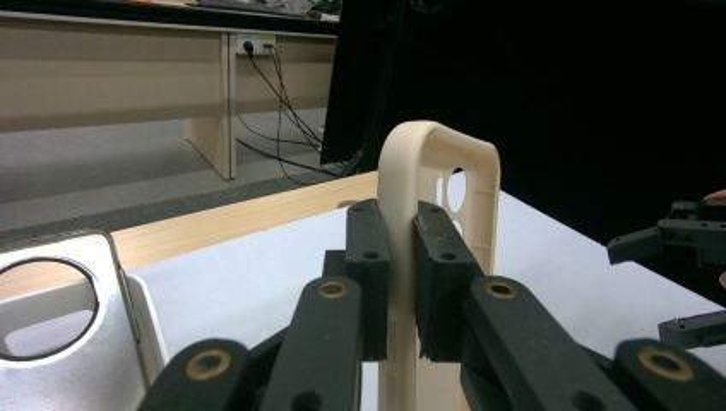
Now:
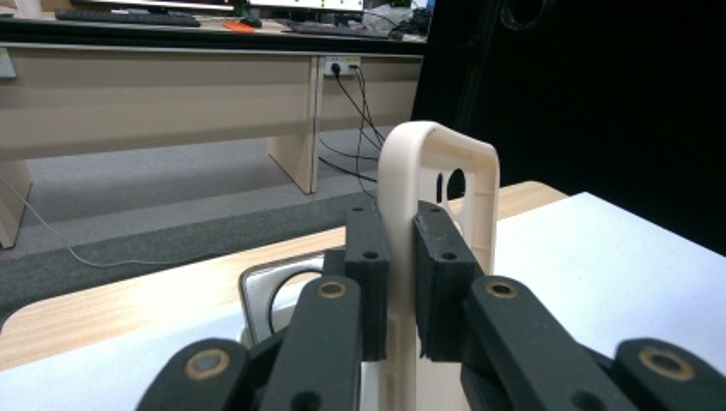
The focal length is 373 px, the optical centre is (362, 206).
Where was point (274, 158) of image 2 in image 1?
[192, 142]
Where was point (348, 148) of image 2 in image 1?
[270, 131]
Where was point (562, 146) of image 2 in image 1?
[468, 129]
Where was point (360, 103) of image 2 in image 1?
[276, 85]
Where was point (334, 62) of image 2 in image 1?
[247, 40]
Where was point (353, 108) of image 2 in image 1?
[269, 90]
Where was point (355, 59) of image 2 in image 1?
[269, 37]
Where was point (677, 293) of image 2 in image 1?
[519, 266]
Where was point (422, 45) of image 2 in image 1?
[334, 25]
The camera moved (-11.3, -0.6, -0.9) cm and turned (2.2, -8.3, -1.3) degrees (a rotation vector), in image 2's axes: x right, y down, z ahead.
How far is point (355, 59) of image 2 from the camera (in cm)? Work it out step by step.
Match in image 1: (269, 37)
Lens distortion: small
With the camera's turn undone = (269, 37) rotated by (-2.2, 8.3, 1.3) degrees = (329, 56)
Parallax in x = 329 - 355 = -26 px
Pixels from centre = 329 - 362 = -33 px
Depth = (focal length * move right - pixels from centre * move ahead) / parallax = (373 * (-11.3) - (-33) * (-0.9)) / (-26) = (-4214.9 - 29.7) / (-26) = -4244.6 / (-26) = 163.3 cm
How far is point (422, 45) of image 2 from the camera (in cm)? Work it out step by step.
Match in image 1: (334, 25)
Lens distortion: small
With the camera's turn undone = (334, 25) rotated by (-2.2, 8.3, 1.3) degrees = (392, 42)
Parallax in x = 392 - 422 = -30 px
Pixels from centre = 392 - 362 = 30 px
Depth = (focal length * move right - pixels from centre * move ahead) / parallax = (373 * (-11.3) - 30 * (-0.9)) / (-30) = (-4214.9 - (-27)) / (-30) = -4187.9 / (-30) = 139.6 cm
